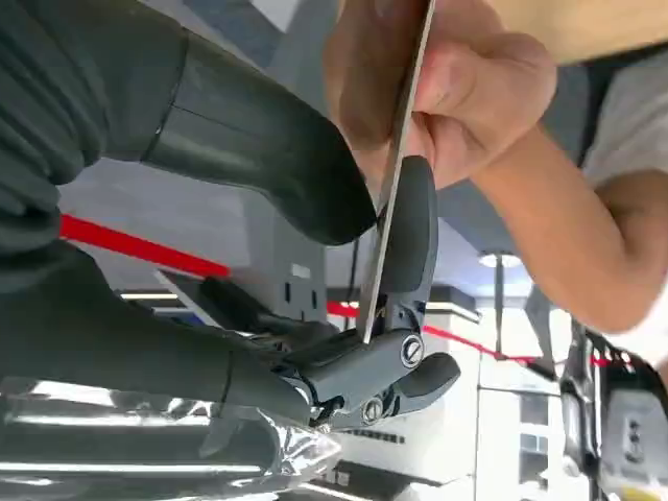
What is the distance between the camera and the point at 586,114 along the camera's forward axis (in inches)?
26.40

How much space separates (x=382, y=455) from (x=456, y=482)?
85.5 cm

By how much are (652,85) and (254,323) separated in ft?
2.606

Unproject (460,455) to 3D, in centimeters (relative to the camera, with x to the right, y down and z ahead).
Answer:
(141.6, 229.0, 490.6)

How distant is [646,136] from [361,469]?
203.11 inches

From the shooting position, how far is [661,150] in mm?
529

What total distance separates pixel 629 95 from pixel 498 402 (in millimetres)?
5121

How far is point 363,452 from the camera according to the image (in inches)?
198.98

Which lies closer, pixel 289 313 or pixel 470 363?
pixel 289 313

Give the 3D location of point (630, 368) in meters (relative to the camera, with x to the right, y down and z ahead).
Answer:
(1.011, 0.404, 1.451)

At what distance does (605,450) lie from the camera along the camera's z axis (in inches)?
56.19

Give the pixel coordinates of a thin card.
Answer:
(375, 287)

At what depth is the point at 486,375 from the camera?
208.62 inches

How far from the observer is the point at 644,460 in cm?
132.8

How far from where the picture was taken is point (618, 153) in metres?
0.574

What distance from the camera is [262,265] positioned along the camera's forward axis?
3.555 ft
